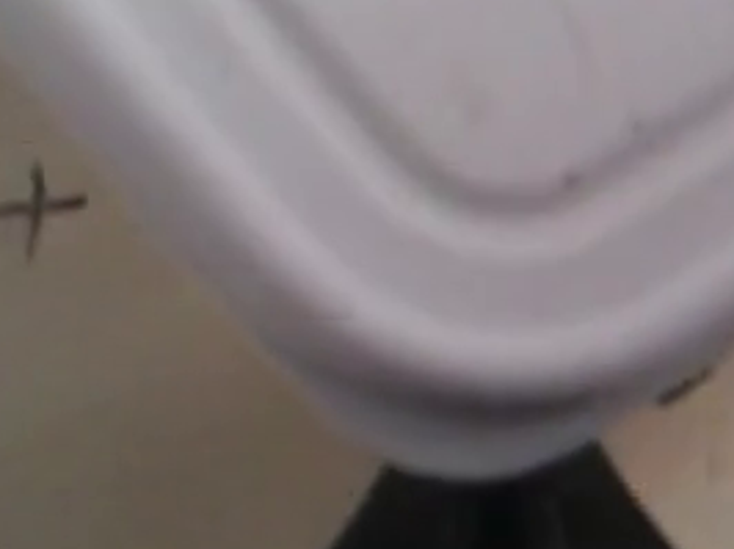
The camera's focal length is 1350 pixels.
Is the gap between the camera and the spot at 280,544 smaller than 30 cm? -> yes
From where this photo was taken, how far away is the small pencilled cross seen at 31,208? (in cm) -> about 15 cm
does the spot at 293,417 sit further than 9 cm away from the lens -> yes
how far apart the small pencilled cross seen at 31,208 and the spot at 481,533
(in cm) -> about 7 cm
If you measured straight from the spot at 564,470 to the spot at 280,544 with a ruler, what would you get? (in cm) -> about 6 cm
